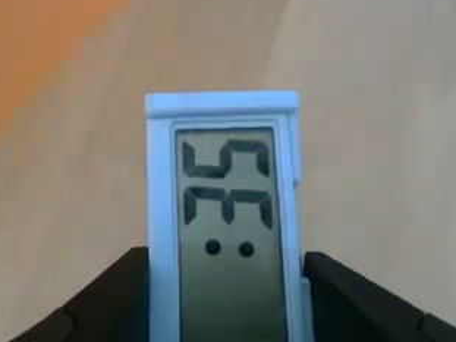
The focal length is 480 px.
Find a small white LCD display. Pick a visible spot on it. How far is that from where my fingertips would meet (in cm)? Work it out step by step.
Where the fingertips would meet: at (225, 271), depth ~ 11.0 cm
Small white LCD display: at (225, 237), depth ~ 10.3 cm
Ahead = object depth - fingertip depth = 10.3 - 11.0 = -0.7 cm
Right of the fingertips ~ -0.1 cm
Down from the fingertips ~ -0.9 cm
Total distance = sqrt(ahead**2 + right**2 + down**2) = sqrt((-0.7)**2 + (-0.1)**2 + (-0.9)**2) = 1.1 cm
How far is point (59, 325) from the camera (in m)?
0.069
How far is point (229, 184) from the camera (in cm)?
10.5
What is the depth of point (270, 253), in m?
0.102
